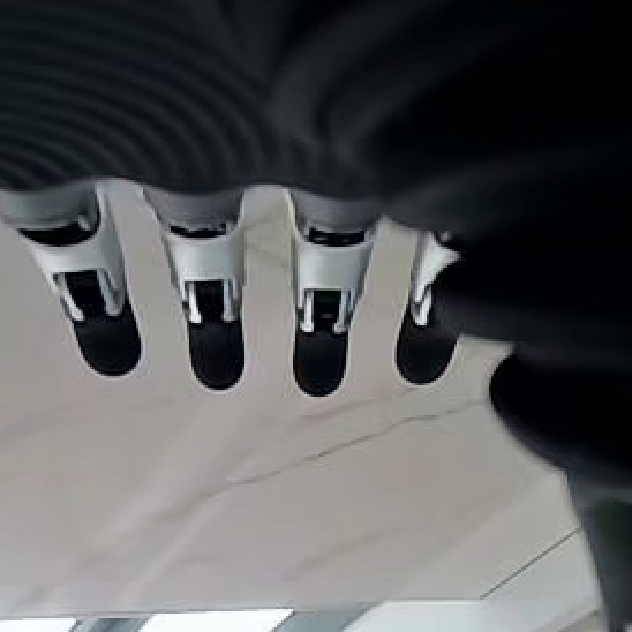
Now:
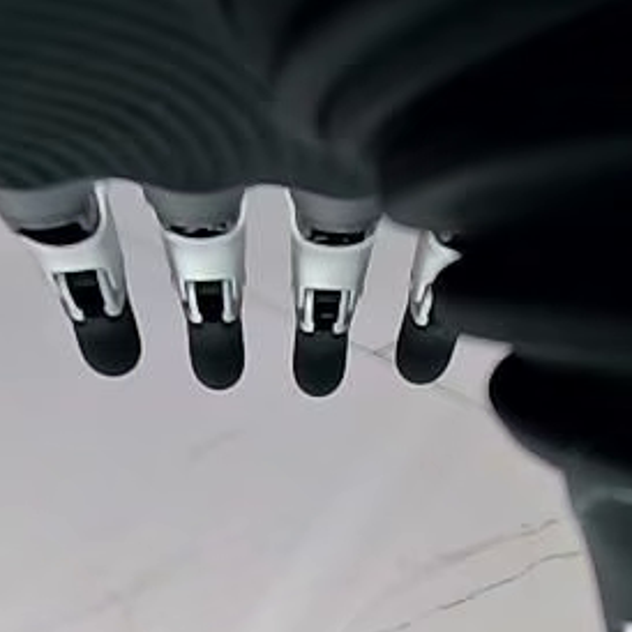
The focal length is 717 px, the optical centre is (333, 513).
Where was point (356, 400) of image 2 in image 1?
hidden
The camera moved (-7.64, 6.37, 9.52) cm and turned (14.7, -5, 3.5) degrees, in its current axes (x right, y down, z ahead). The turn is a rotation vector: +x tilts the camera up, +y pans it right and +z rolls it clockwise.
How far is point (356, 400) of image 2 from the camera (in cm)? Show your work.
Match in image 1: hidden, so can't triangulate
Depth by eye ≈ 68.7 cm
